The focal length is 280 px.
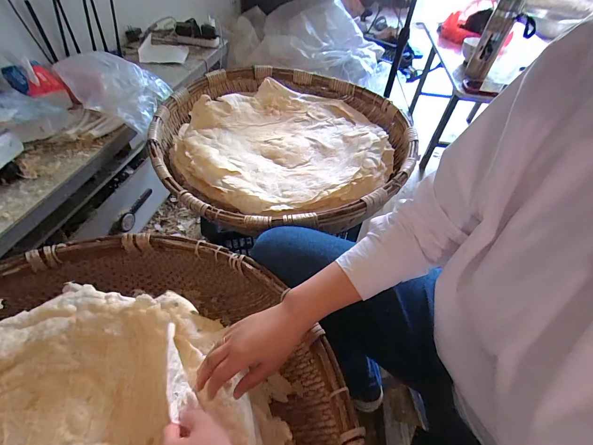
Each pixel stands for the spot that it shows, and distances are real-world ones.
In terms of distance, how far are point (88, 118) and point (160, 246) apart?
1.472 ft

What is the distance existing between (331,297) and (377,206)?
0.979 ft

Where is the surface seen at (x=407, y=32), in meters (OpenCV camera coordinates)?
(0.671, -1.146, 1.708)

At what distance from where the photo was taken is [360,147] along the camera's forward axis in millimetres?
764

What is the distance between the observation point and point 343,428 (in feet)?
1.104

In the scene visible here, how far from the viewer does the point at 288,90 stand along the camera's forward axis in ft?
3.072

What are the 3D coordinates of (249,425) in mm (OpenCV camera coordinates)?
(-62, 266, 372)

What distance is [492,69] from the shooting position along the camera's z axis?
1.016 m

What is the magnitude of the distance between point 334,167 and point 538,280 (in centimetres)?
54.3

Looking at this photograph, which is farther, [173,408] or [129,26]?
[129,26]

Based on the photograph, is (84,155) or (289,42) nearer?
(84,155)

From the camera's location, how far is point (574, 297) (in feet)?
0.619

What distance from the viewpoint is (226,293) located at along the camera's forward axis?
0.560 m

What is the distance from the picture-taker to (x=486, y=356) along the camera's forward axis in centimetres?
26.8

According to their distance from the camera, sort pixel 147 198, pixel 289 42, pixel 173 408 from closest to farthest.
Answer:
1. pixel 173 408
2. pixel 147 198
3. pixel 289 42

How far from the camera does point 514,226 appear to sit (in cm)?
24.0

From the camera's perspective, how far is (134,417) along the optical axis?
39.6 cm

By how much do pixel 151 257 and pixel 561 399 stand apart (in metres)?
0.582

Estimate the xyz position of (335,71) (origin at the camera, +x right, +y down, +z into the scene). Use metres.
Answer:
(0.237, -0.918, 1.720)

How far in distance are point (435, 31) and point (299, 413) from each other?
5.809 ft

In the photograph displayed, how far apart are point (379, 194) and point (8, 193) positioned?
77.3 centimetres

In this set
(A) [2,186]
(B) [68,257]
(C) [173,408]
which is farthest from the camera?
(A) [2,186]
